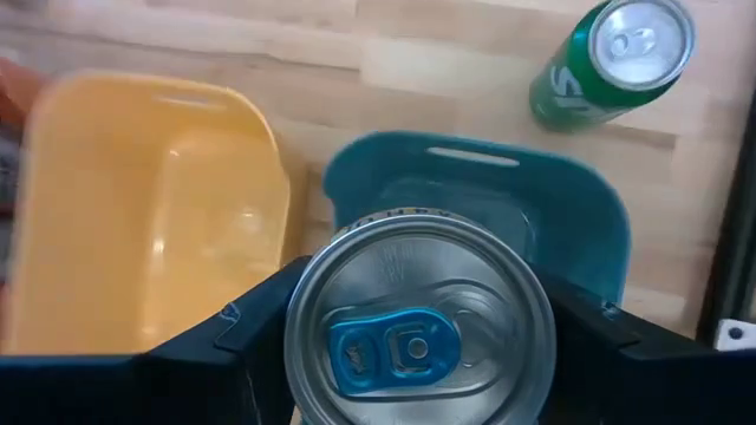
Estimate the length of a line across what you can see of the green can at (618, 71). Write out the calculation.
True span ≈ 5.9 cm
Opposite edges: (575, 28), (649, 102)
Span in pixels = √((649 - 575)² + (102 - 28)²) = 105 px
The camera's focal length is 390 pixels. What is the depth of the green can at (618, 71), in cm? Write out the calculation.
Distance from the camera = focal length · true span / span in pixels = 390 · 5.9 / 105 = 21.9 cm
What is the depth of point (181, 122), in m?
0.330
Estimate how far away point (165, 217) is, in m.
0.382
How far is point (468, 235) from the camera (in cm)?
8.3
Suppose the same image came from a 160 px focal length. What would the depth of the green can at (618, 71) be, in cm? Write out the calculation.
Distance from the camera = focal length · true span / span in pixels = 160 · 5.9 / 105 = 9.0 cm
